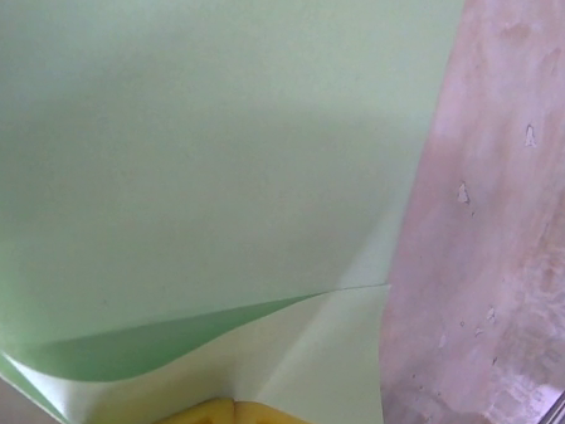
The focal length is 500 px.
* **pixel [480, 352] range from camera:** 8.6 inches
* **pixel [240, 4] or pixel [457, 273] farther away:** Pixel [457, 273]
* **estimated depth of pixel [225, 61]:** 2.8 inches
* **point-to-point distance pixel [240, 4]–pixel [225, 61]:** 0.3 inches
